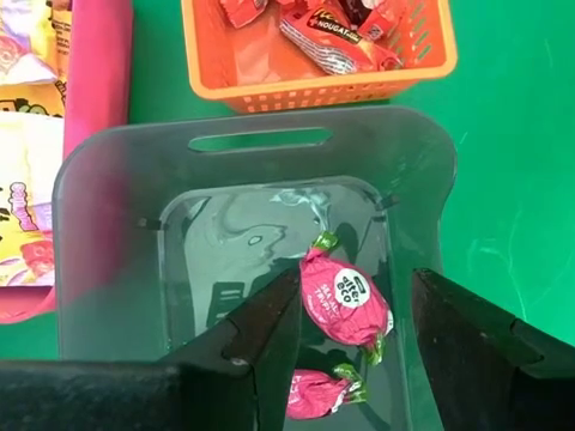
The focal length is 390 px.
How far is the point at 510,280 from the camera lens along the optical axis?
21.0cm

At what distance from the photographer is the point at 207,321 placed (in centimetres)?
20.6

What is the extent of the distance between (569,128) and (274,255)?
7.39 inches

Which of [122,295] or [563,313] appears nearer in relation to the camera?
[122,295]

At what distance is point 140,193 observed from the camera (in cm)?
18.0

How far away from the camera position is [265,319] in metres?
0.07

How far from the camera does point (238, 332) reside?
0.221 feet

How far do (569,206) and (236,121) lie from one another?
0.20 m

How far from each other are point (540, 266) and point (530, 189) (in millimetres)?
44

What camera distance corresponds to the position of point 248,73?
217 millimetres

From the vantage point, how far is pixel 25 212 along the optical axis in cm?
17.6

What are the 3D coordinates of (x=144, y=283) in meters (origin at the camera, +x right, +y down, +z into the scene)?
(-0.071, 0.034, 0.196)

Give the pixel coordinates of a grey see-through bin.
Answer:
[113,240]

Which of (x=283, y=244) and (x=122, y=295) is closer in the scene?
(x=122, y=295)

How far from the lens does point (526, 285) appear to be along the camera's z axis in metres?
0.21

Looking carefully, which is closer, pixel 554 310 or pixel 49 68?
pixel 49 68

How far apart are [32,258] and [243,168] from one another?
0.10m

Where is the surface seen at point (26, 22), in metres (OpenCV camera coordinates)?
(-0.115, -0.085, 0.176)
